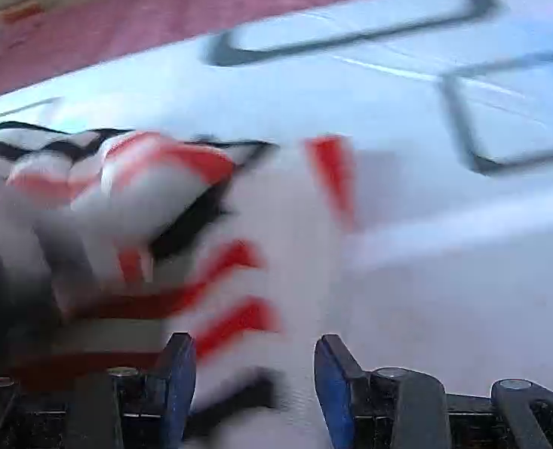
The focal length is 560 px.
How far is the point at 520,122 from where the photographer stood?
0.28 meters

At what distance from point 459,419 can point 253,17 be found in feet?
3.85

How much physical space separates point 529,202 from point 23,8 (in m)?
2.50

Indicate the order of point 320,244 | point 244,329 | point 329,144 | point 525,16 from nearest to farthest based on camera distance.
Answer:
point 244,329, point 320,244, point 329,144, point 525,16

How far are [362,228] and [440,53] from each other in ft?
0.56

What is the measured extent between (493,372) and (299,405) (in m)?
0.07

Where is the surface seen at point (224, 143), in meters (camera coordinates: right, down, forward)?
(-0.030, -0.047, 0.320)

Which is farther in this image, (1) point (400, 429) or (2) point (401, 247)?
(2) point (401, 247)

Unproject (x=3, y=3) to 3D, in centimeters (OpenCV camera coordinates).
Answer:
(-128.9, -104.7, 229.8)

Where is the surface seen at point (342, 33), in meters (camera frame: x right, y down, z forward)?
(0.052, -0.147, 0.417)

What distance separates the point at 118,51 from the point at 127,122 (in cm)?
96.2

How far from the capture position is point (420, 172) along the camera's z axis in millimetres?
272

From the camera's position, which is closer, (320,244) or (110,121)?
(320,244)

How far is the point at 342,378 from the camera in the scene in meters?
0.10

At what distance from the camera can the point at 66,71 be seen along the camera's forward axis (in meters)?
1.35

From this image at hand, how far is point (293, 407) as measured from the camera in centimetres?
17.6

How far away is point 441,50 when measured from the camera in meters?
0.36

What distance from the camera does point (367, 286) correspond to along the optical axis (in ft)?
0.75

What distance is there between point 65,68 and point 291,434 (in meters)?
1.41

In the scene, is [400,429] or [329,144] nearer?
[400,429]

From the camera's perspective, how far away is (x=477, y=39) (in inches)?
14.22

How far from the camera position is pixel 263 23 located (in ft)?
1.55

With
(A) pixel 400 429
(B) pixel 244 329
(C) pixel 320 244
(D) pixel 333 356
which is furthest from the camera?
(C) pixel 320 244
